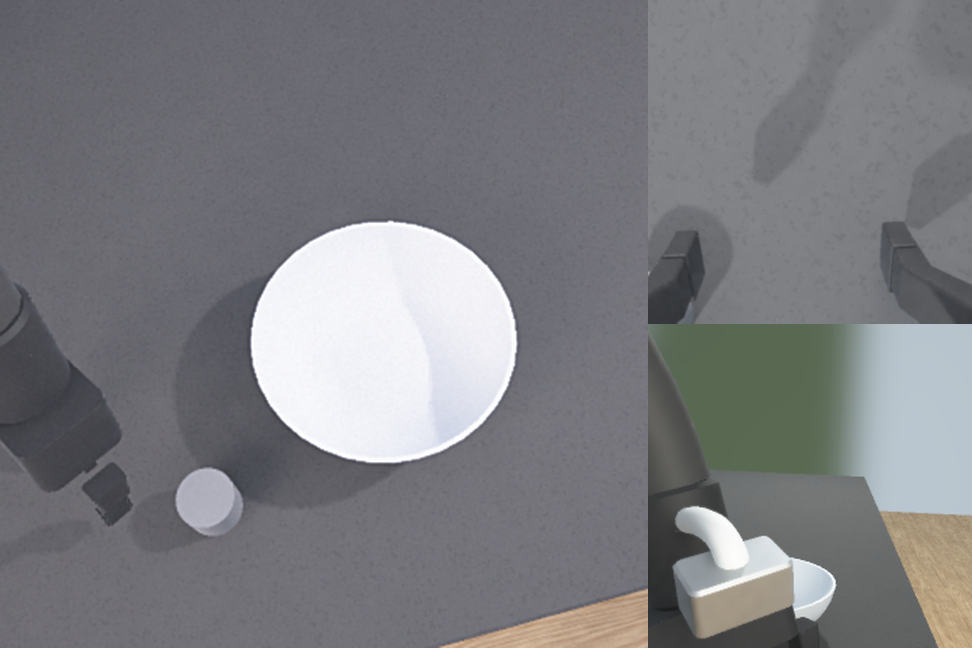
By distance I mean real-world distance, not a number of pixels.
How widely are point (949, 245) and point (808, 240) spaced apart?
0.060 metres

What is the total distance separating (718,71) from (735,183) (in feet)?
0.163

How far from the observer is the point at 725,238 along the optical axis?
0.560 ft

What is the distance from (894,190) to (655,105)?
113 millimetres

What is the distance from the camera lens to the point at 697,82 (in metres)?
0.157

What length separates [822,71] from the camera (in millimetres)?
147

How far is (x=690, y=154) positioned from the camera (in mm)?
165

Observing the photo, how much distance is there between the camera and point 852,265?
162 mm

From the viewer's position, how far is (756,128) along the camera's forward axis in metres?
0.157

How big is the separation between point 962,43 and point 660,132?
0.133m

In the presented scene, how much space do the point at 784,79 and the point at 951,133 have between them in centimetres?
7.1

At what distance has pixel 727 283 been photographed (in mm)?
176

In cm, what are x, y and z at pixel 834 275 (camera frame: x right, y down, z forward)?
(1.1, 5.2, 16.5)

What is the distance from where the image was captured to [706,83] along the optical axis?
0.156 m

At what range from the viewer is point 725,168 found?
0.535 feet

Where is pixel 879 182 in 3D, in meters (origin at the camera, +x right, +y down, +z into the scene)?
(0.029, 0.009, 0.152)

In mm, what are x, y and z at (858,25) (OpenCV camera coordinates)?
(19, -53, 141)
